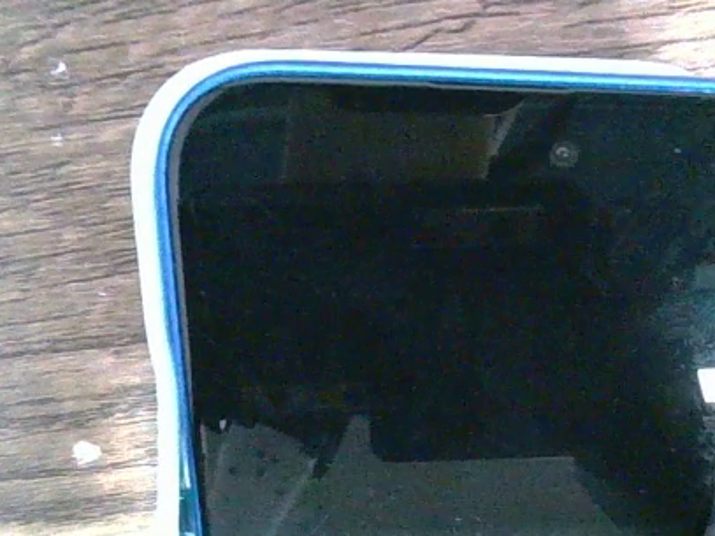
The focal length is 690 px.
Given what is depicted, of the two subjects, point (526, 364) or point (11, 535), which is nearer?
point (526, 364)

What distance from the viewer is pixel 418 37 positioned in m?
0.090

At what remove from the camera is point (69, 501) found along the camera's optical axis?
0.341 ft

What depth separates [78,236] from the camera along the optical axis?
3.66 inches

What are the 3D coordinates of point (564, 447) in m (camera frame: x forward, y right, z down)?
(0.087, 0.027, 0.023)

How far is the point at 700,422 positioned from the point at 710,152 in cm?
3.6

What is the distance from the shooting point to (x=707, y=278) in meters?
0.081

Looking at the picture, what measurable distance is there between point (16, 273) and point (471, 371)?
0.061 metres

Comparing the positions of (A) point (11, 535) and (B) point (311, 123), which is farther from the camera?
(A) point (11, 535)

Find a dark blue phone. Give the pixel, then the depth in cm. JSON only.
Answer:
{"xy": [466, 410], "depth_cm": 8.5}

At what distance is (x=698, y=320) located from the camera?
82mm

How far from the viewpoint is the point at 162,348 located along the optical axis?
9.8cm

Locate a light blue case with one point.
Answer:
(158, 355)

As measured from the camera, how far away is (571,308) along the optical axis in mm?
82

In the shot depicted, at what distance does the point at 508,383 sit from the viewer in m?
0.084

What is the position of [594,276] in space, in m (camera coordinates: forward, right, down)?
(0.080, 0.028, 0.001)

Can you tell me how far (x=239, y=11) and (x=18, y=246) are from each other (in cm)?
4.2

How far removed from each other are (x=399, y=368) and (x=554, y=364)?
0.063 ft
